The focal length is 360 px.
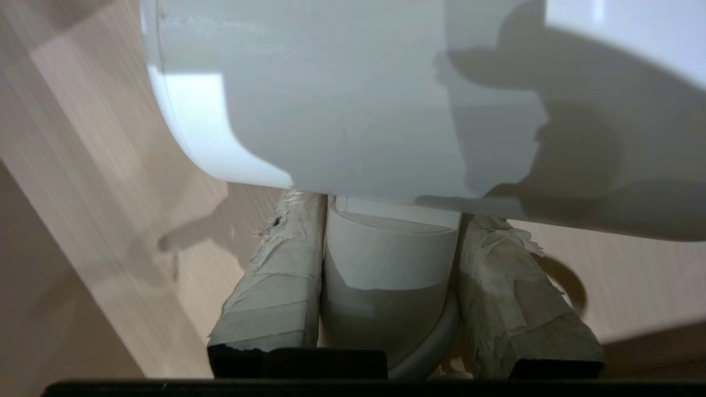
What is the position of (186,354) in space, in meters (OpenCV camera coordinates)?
(-0.092, 0.086, 0.193)

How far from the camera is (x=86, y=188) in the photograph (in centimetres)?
17.0

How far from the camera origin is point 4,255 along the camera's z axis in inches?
6.30

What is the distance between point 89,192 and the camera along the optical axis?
171 millimetres

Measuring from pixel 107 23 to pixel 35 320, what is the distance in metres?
0.140

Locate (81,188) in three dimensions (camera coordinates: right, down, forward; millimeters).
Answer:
(-132, -5, 170)

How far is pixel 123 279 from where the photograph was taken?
0.600 ft

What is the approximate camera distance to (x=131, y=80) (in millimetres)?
154

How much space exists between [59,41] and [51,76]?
16 mm

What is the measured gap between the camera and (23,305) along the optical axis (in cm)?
16.2

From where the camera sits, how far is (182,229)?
172mm

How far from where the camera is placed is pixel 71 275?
0.181m

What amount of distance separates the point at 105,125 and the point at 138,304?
93 millimetres

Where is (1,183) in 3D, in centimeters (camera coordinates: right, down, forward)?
(-16.7, -0.7, 16.6)

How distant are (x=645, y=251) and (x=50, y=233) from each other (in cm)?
27.3

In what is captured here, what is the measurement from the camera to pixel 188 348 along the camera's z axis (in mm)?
192

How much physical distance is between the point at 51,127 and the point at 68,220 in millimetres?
46

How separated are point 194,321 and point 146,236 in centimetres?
5.1
